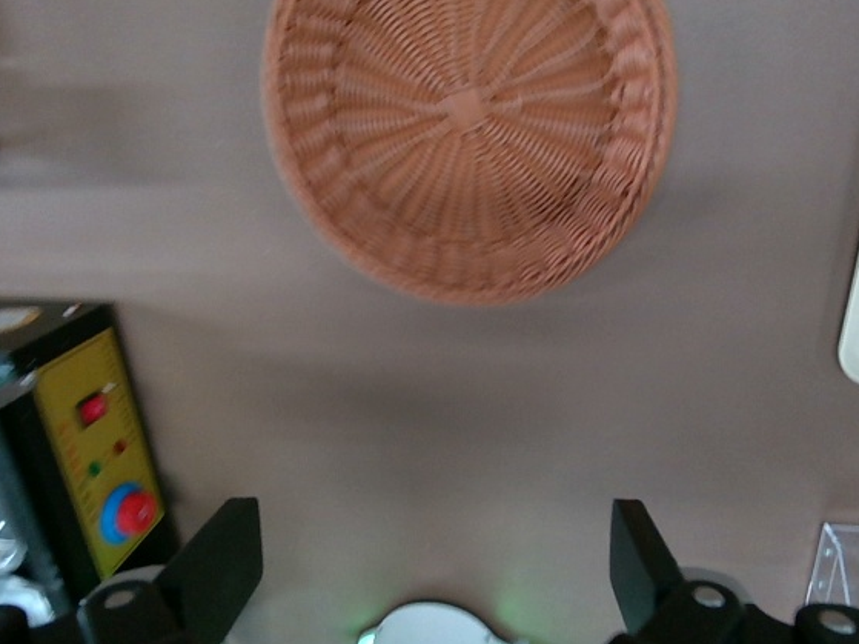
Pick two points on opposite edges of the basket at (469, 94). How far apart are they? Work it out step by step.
Physical size ≈ 29.1 cm
Edge pixels: (268, 122), (673, 122)
Size in pixels = 673 − 268 = 405 px
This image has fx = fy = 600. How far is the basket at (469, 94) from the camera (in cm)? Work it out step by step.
Distance from the camera = focal length × physical size ÷ size in pixels = 600 × 29.1 ÷ 405 = 43.1 cm
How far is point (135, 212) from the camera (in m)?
0.542
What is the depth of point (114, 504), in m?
0.579
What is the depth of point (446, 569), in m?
0.660
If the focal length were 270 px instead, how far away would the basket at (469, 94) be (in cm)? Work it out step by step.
Distance from the camera = focal length × physical size ÷ size in pixels = 270 × 29.1 ÷ 405 = 19.4 cm
